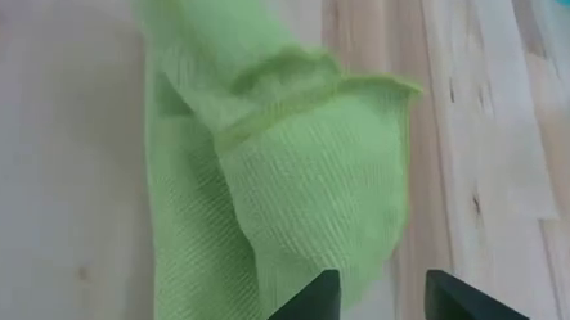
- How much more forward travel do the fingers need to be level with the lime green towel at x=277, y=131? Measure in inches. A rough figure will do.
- 1 in.
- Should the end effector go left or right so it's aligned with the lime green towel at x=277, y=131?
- Left.
